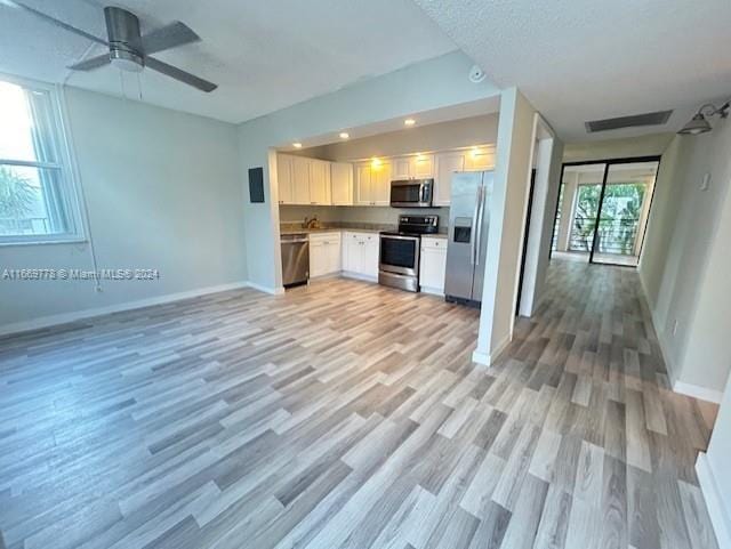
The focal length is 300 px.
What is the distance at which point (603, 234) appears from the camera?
817 centimetres

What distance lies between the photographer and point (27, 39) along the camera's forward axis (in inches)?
94.1

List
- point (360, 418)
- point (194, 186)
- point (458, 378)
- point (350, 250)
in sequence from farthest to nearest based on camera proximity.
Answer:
point (350, 250)
point (194, 186)
point (458, 378)
point (360, 418)

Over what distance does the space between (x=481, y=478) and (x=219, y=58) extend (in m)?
3.71

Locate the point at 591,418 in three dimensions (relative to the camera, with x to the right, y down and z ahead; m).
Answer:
(1.53, 0.97, 2.03)

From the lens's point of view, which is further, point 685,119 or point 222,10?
point 685,119

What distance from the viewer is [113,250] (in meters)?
3.85

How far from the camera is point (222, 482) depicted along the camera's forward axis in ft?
5.03

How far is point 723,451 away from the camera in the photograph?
1418 millimetres

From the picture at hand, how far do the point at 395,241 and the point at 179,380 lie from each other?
3612 mm

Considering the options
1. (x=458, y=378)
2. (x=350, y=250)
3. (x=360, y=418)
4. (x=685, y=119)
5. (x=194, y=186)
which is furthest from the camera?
(x=350, y=250)

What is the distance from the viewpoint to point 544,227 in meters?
3.82

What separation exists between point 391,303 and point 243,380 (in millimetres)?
2470

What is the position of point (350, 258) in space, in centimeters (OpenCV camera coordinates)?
(-30, -31, 588)

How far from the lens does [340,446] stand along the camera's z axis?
5.77 ft

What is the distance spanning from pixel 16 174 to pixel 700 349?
6551mm

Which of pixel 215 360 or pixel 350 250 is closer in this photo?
pixel 215 360

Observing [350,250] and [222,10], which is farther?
[350,250]

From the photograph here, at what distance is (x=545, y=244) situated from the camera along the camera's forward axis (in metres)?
4.09

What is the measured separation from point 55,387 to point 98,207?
7.73 ft

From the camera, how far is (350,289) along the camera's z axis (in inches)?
204

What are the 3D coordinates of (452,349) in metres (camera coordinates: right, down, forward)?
(0.87, 0.75, 2.97)

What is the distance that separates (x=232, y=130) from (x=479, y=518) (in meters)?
5.48
